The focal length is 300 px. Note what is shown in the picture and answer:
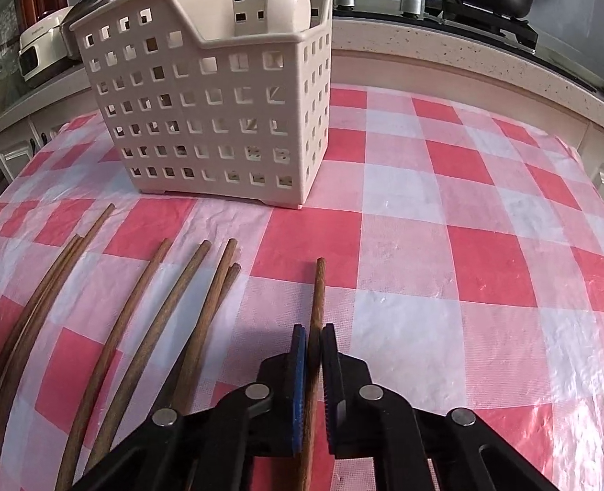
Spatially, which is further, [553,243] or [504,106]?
[504,106]

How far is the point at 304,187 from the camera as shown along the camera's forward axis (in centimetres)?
17.2

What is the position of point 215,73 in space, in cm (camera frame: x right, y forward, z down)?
(-4.3, 12.3, -8.5)

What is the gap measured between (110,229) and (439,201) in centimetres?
23.8

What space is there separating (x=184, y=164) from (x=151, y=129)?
3.3cm

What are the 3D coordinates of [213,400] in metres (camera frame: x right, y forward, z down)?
(-0.039, 0.111, 0.066)

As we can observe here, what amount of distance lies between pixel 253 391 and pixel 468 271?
5.25 inches

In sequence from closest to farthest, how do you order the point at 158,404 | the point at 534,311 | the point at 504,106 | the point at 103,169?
the point at 158,404 → the point at 534,311 → the point at 103,169 → the point at 504,106

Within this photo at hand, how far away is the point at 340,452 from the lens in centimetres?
6.2

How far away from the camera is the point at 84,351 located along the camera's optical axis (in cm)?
12.4

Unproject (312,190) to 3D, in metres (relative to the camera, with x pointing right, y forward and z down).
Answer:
(0.007, 0.198, -0.037)

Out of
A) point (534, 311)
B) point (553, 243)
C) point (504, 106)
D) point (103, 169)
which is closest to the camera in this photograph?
point (534, 311)

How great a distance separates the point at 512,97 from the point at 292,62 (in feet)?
1.168

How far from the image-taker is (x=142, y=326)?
13.5cm

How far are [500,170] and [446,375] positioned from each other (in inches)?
7.92

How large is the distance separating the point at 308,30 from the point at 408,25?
1.008ft

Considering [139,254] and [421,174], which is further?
[421,174]

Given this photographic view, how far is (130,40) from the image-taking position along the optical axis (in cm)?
11.1

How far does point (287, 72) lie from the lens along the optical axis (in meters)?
0.117

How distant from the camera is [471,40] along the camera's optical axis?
260mm

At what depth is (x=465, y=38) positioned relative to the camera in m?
0.282

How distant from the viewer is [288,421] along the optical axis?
0.226 feet

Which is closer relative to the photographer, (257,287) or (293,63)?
(293,63)
